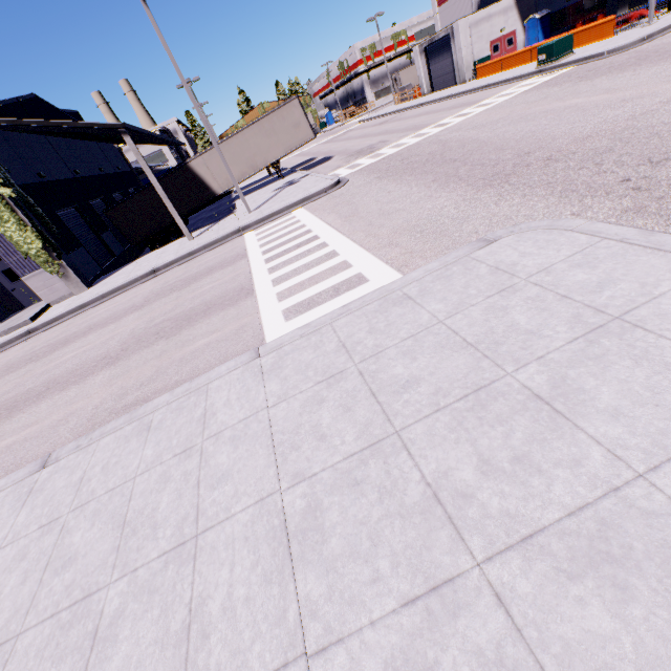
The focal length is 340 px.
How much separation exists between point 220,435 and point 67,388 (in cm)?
633

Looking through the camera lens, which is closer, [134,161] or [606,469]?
[606,469]

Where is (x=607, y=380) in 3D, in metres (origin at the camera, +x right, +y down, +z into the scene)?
(2.34, 0.38, 2.88)

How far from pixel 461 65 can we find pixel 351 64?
4820cm

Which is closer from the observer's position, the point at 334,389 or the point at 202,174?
the point at 334,389

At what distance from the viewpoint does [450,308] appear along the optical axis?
452cm

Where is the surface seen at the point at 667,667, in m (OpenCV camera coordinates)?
(1.59, 1.59, 1.61)

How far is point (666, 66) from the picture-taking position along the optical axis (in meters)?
11.4

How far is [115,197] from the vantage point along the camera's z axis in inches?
1085

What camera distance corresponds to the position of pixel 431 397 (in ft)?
11.3

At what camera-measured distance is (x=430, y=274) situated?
215 inches

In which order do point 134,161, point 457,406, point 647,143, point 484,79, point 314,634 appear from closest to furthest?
point 314,634 → point 457,406 → point 647,143 → point 484,79 → point 134,161

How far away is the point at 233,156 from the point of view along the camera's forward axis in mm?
23219

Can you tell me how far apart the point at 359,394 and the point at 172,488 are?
233 centimetres

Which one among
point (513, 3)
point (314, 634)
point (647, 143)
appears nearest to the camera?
point (314, 634)

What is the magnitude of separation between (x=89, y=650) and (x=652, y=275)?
635 cm

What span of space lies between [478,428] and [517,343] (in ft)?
3.88

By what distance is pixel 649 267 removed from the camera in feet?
12.4

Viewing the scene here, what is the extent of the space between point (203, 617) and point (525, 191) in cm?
888

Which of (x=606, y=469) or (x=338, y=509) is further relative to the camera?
(x=338, y=509)

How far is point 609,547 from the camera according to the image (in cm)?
202

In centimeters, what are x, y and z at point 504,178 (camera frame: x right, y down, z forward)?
(429, -397, 851)

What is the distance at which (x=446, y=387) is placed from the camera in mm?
3473
